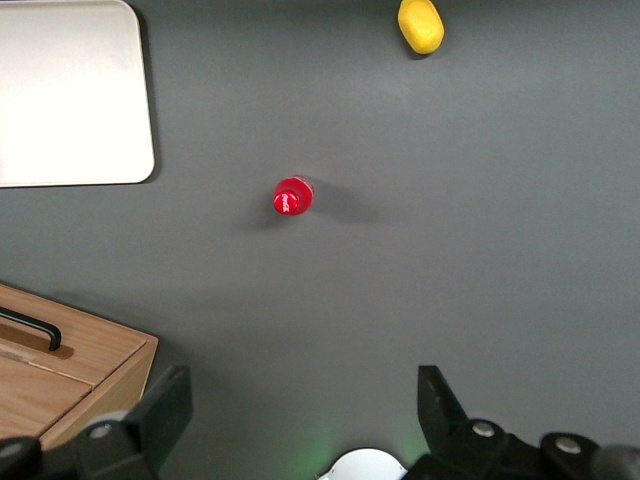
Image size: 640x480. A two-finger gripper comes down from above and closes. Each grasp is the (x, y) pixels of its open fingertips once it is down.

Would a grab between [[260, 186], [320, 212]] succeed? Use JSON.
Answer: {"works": true}

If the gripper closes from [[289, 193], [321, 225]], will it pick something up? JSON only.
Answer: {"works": false, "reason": "finger_hits_object"}

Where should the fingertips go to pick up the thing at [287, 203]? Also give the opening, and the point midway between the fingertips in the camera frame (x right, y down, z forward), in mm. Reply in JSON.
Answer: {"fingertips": [[276, 182], [309, 213]], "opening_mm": 55, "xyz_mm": [-39, -51, 470]}

